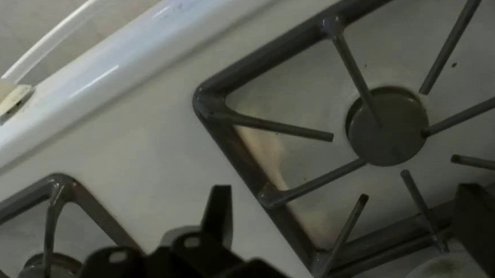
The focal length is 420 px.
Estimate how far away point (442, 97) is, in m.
0.363
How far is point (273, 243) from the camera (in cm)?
42.2
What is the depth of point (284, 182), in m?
0.407
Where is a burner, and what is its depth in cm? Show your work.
Pixel: (387, 144)
Opposite edges: (353, 149), (421, 104)
Apparent span = √((421 − 353)² + (149 − 104)²) = 82 px
Physical span ≈ 6.7 cm
Distance from the camera = focal length × physical span / apparent span = 420 × 6.7 / 82 = 34.3 cm
